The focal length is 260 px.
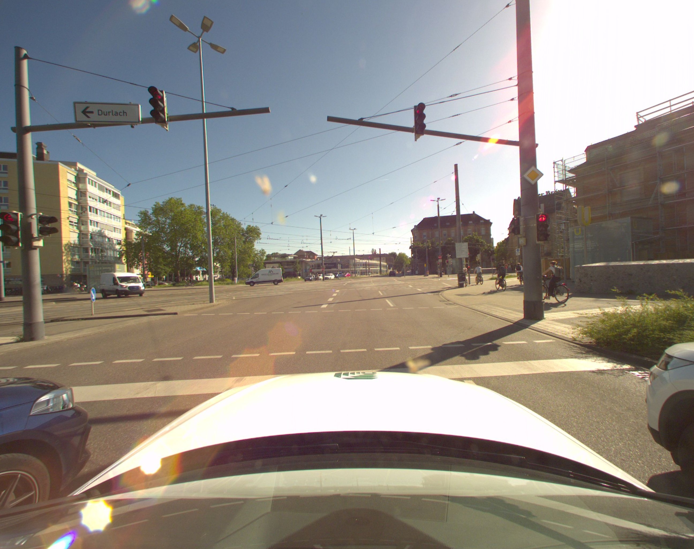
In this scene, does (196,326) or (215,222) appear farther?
(215,222)

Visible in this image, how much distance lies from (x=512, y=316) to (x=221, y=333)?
8841mm

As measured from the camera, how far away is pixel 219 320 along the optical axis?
9.10 meters

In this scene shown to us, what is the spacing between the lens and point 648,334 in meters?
4.57

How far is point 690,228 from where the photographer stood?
19831mm

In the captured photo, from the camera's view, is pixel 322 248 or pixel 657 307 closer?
pixel 657 307

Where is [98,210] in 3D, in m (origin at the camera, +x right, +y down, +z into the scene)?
(-52.74, -12.76, 54.04)

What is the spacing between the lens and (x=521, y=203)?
318 inches

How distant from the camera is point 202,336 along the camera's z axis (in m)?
6.61

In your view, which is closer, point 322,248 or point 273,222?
point 273,222

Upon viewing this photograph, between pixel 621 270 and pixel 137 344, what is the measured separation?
18.0 meters

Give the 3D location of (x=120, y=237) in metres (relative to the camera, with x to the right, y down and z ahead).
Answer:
(-54.71, -8.38, 61.32)

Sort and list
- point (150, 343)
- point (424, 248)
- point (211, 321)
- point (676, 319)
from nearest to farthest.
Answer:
1. point (676, 319)
2. point (150, 343)
3. point (211, 321)
4. point (424, 248)

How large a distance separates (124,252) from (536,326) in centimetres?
6903

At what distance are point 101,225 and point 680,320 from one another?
253 ft

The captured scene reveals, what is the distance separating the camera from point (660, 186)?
21418mm

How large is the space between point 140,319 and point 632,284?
20003 millimetres

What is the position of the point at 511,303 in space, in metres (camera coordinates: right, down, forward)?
(6.95, 1.28, 11.28)

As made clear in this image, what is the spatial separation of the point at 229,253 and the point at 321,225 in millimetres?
24784

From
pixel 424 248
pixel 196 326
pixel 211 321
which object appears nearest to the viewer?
pixel 196 326

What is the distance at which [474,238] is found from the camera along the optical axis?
74737 millimetres

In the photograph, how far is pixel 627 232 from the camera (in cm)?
1693

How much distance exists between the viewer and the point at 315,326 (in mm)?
7667
